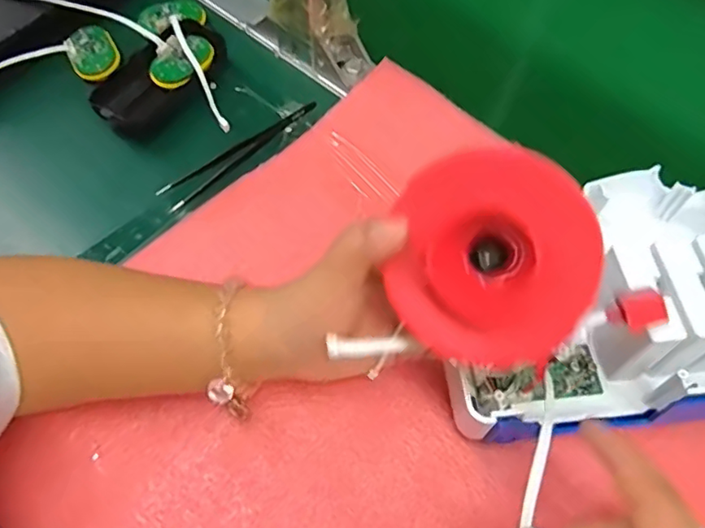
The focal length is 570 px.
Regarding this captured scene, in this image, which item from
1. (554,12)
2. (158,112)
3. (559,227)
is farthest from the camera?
(554,12)

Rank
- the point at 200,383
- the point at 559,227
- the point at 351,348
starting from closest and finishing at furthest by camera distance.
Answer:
the point at 559,227 < the point at 351,348 < the point at 200,383

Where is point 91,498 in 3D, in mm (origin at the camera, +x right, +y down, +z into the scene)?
(-138, 124, 301)

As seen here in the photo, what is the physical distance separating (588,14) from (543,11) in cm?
6.9

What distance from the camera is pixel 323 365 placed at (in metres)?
0.291

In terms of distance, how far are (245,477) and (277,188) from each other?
0.640 ft

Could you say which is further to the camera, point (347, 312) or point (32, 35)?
point (32, 35)

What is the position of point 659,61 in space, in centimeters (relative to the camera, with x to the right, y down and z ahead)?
(49.2, -32.5, 90.4)

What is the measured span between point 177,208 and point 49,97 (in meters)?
0.156

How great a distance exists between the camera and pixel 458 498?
30.6 centimetres

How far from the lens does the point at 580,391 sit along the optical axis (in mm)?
321

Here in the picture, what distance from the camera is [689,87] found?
0.906 metres

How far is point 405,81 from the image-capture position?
436 millimetres

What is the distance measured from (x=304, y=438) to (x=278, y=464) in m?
0.020

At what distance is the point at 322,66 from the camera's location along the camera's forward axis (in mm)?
453

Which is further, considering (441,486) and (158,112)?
(158,112)

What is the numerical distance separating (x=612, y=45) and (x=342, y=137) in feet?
2.270

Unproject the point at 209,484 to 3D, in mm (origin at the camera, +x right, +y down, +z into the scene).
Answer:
(-77, 119, 306)

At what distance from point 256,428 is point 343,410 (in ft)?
0.164

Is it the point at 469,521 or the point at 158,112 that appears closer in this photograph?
the point at 469,521

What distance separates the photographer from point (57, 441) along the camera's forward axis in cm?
31.4

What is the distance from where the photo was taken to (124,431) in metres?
0.318

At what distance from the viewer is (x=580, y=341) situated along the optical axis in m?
0.335
